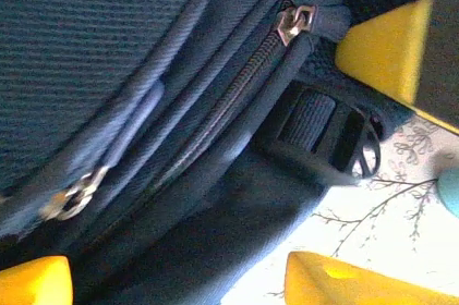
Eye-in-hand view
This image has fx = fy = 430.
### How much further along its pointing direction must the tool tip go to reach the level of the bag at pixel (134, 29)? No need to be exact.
3cm

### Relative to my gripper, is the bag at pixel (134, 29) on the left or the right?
left

